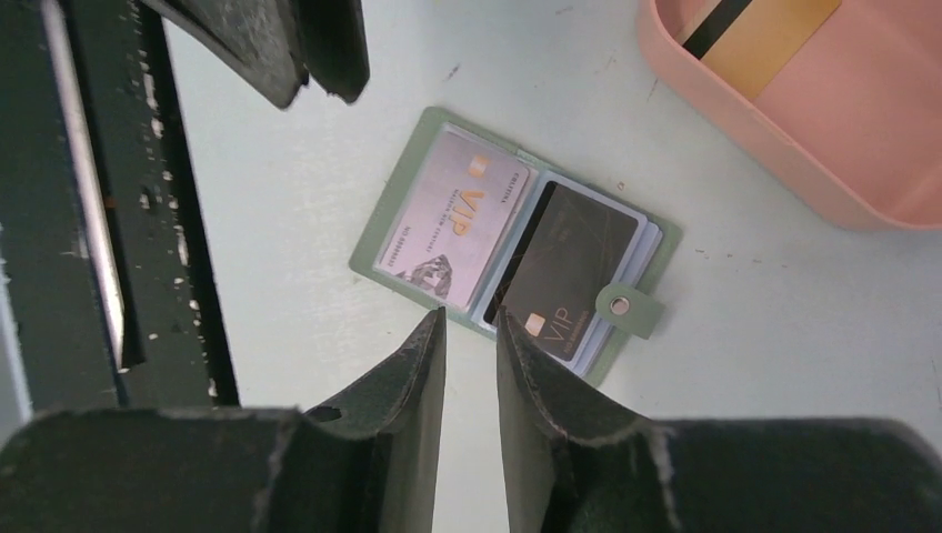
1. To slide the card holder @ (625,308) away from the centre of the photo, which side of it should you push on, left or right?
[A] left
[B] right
[A]
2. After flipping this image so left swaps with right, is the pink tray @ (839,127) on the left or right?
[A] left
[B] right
[A]
